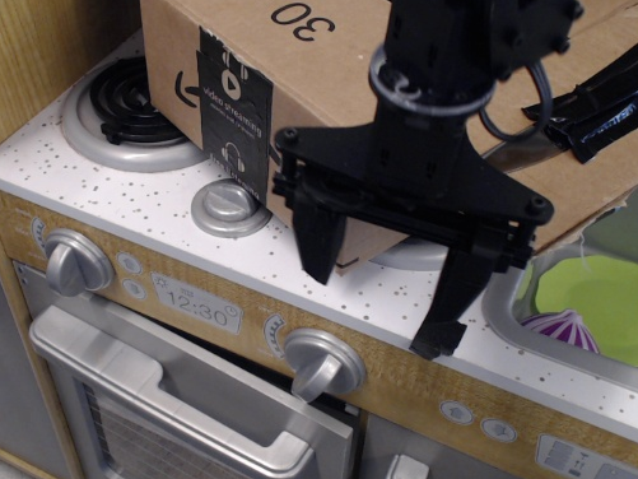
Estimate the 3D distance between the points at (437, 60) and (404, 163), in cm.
4.6
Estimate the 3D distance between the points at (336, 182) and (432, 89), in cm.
7.4
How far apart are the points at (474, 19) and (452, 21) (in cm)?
0.7
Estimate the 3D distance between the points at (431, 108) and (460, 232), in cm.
6.8
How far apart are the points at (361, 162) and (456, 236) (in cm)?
4.5
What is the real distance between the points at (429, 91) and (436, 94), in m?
0.003
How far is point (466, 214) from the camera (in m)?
0.29
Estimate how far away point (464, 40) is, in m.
0.22
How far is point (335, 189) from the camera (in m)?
0.30
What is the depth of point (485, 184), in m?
0.28
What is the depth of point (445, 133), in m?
0.25
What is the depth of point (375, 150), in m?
0.26
